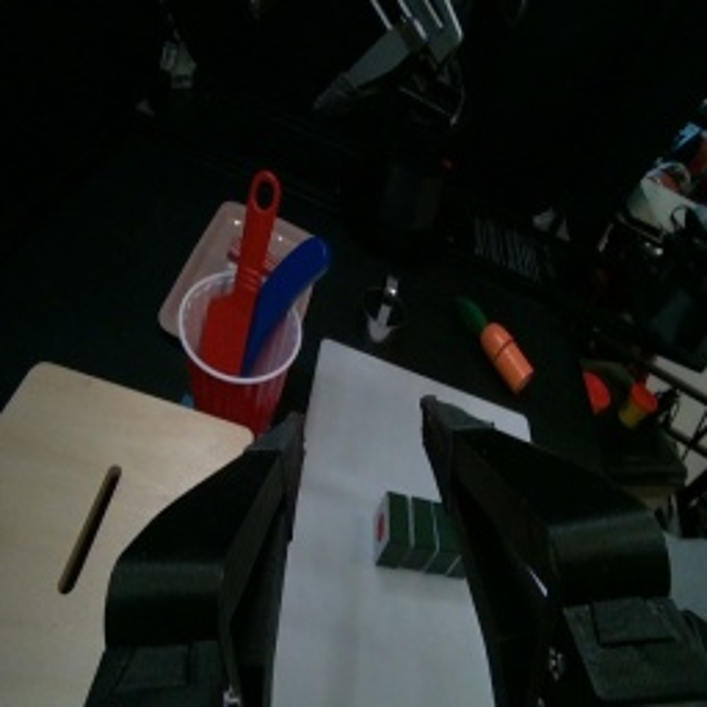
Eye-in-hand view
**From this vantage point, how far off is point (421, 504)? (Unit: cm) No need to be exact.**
38 centimeters

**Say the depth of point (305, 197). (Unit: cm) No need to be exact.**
62 centimeters

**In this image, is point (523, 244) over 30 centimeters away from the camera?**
Yes

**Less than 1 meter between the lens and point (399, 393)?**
Yes

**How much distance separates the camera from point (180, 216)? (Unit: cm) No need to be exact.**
53 centimeters

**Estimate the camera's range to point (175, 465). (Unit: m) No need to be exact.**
0.26 meters

